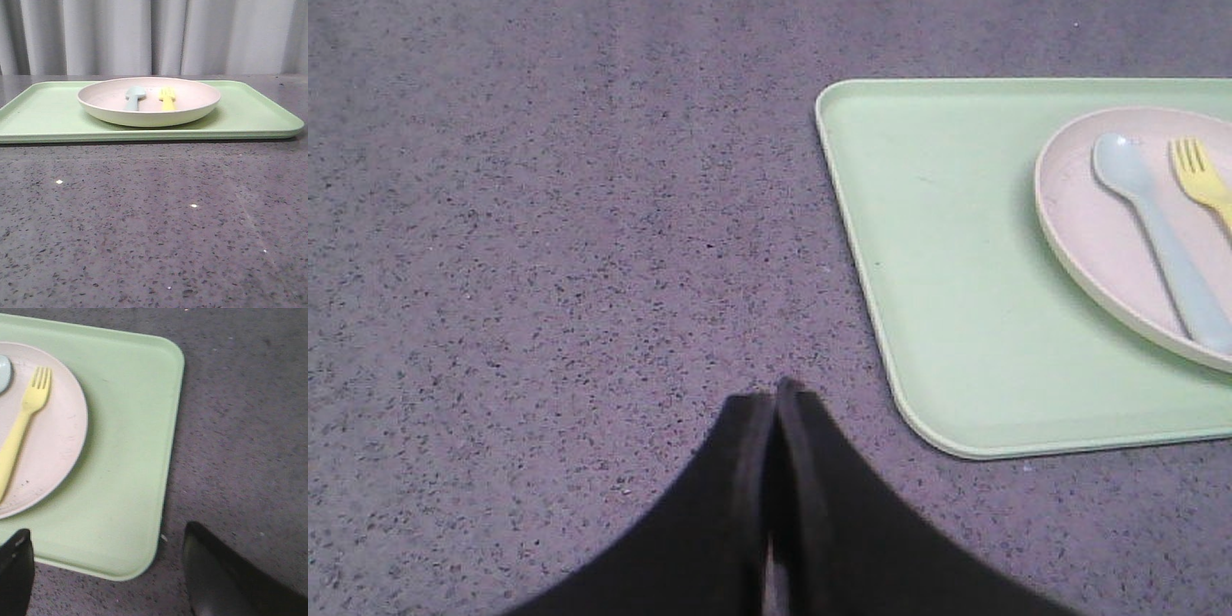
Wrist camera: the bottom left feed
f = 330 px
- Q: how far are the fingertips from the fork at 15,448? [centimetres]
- 23.6 cm
